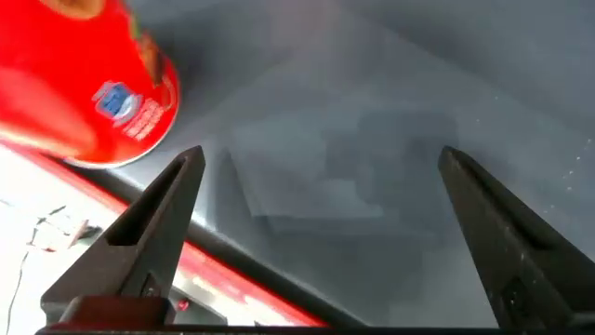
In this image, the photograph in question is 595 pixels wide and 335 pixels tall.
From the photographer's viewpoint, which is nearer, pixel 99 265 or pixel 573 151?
pixel 99 265

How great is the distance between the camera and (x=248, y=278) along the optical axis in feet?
0.44

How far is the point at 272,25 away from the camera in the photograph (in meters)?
0.16

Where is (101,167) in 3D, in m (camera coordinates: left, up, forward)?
(0.089, 0.002, 0.137)

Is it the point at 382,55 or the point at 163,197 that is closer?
the point at 163,197

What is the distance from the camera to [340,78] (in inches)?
6.19

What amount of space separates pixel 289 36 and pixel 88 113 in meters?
0.10

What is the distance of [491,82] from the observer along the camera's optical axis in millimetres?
163

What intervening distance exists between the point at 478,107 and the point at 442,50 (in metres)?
0.04

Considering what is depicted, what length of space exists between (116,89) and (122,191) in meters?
0.06

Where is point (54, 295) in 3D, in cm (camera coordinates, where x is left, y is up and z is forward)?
(5.1, -2.6, 6.4)

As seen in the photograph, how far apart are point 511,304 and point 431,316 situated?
0.06m

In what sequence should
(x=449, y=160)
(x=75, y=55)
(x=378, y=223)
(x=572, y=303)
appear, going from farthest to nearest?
(x=378, y=223) → (x=449, y=160) → (x=75, y=55) → (x=572, y=303)

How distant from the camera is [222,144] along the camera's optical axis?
0.476 ft

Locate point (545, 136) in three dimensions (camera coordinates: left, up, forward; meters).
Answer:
(-0.128, 0.018, 0.158)

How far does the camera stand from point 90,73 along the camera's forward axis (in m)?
0.09

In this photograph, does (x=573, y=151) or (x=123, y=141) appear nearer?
(x=123, y=141)

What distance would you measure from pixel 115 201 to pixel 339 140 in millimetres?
107

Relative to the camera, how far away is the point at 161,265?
0.09 metres

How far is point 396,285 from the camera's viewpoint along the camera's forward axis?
0.448 ft

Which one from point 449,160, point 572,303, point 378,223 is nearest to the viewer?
point 572,303

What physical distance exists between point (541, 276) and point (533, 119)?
123 millimetres

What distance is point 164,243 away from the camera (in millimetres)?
87
